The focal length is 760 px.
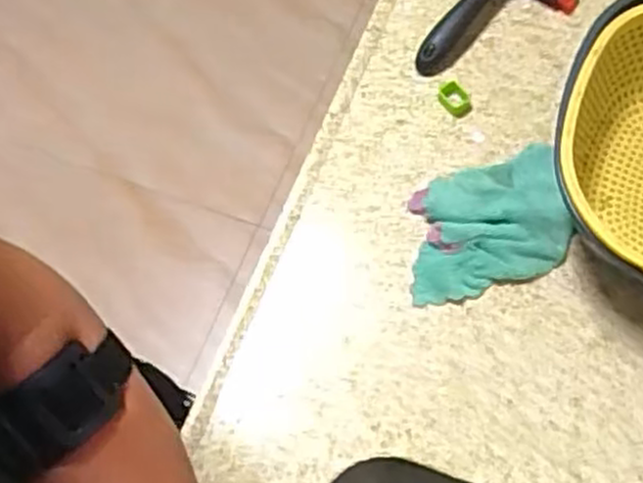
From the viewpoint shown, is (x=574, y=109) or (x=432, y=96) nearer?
(x=574, y=109)

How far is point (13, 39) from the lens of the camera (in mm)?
1617

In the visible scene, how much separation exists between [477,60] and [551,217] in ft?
0.574

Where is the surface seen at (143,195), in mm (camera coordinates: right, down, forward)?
(-337, -90, 1508)

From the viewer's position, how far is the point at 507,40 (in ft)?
2.300

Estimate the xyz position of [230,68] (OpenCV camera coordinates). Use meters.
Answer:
(-0.196, -0.381, 1.688)

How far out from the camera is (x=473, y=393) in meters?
0.584

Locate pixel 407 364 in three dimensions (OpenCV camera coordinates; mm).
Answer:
(69, 97, 598)

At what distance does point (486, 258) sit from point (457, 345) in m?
0.075

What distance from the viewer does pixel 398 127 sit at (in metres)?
0.678

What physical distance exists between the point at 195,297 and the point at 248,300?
0.781 m

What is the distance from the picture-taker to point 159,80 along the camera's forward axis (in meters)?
1.651

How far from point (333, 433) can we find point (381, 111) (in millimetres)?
287

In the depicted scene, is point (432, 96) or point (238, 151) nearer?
point (432, 96)

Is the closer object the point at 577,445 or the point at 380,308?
the point at 577,445

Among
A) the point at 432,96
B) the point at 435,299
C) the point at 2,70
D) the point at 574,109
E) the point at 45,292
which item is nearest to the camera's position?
the point at 45,292

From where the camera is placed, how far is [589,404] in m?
0.574

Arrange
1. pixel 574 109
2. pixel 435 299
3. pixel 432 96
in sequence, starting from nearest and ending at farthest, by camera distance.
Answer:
pixel 574 109
pixel 435 299
pixel 432 96

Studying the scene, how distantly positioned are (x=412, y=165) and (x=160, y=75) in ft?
3.651

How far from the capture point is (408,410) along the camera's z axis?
58.4 centimetres

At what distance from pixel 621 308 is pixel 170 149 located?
1145 millimetres

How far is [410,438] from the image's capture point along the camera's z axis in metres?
0.574

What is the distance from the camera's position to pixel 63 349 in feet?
1.114
